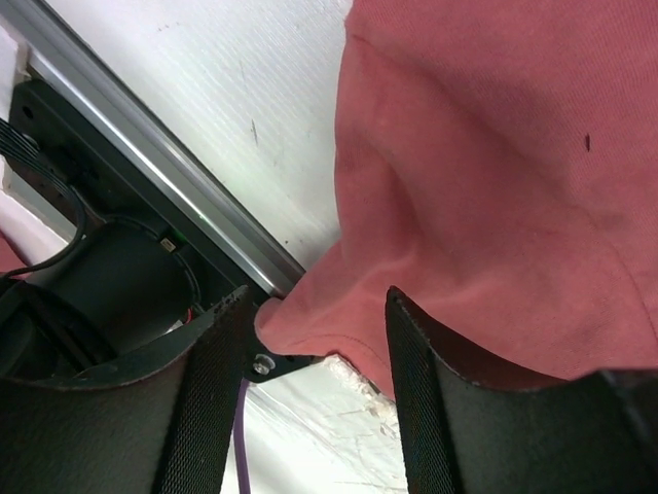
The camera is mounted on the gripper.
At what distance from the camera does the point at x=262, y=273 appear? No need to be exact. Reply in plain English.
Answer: In camera coordinates, the point at x=262, y=273 has a depth of 207 millimeters.
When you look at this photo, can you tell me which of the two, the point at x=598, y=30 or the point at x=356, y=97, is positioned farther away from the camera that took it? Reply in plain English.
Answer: Of the point at x=598, y=30 and the point at x=356, y=97, the one farther from the camera is the point at x=356, y=97.
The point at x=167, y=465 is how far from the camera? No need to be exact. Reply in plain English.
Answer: The range from the camera to the point at x=167, y=465 is 76 millimeters.
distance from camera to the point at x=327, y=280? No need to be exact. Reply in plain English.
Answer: From the viewpoint of this photo, the point at x=327, y=280 is 174 millimeters away.
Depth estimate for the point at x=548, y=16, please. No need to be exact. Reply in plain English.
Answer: The point at x=548, y=16 sits 101 millimeters from the camera.
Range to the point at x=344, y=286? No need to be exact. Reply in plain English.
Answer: The depth of the point at x=344, y=286 is 170 millimeters.
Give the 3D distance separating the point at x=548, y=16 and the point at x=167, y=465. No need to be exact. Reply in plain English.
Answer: The point at x=167, y=465 lies at a distance from the point at x=548, y=16 of about 136 millimeters.
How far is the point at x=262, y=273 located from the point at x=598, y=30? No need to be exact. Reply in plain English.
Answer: In the real scene, the point at x=262, y=273 and the point at x=598, y=30 are separated by 163 millimeters, point to point.
